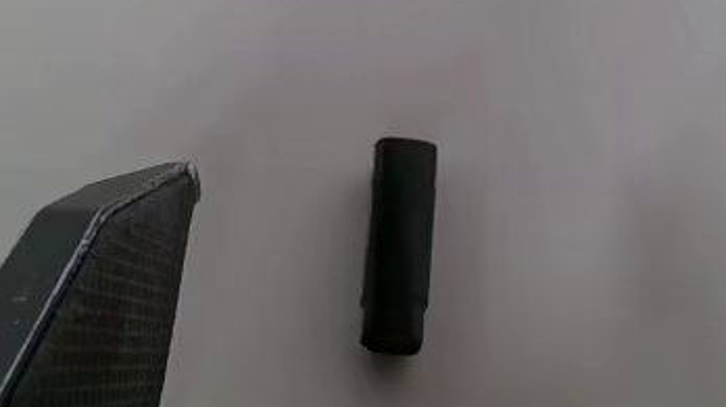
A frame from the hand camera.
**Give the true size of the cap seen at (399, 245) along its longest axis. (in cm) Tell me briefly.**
The overall length of the cap seen at (399, 245) works out to 3.4 centimetres.

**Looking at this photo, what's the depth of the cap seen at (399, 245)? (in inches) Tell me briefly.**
The distance between the lens and the cap seen at (399, 245) is 4.9 inches.

